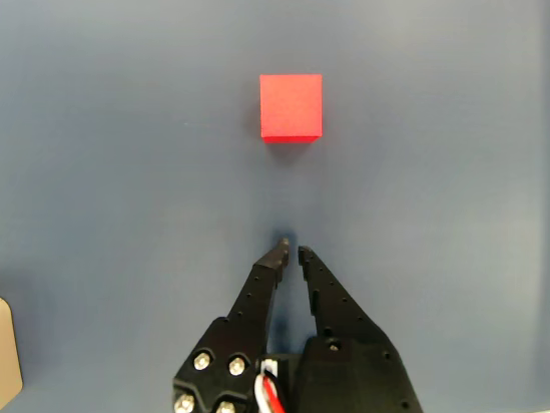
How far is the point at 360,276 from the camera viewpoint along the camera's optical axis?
0.518 feet

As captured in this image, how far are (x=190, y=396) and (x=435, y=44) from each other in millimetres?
210

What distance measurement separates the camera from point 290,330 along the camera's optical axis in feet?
0.533

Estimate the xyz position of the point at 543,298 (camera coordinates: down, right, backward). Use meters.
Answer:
(0.060, 0.175, -0.157)

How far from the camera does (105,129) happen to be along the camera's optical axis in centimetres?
15.1

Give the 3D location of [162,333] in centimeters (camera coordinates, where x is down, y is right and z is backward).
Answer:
(7.9, -7.0, -16.1)

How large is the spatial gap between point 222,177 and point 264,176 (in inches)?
1.03

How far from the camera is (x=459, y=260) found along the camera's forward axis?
6.13 inches

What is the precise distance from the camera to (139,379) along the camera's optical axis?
16.4 centimetres

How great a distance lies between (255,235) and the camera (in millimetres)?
156

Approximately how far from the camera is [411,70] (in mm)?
146

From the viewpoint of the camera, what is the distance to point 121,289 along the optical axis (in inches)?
6.25

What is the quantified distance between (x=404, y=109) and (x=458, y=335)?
149mm

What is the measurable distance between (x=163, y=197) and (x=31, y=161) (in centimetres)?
8.4

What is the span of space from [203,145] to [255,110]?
39mm

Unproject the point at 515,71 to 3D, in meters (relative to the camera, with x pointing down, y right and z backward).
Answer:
(-0.085, 0.152, -0.145)

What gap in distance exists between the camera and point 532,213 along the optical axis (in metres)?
0.152
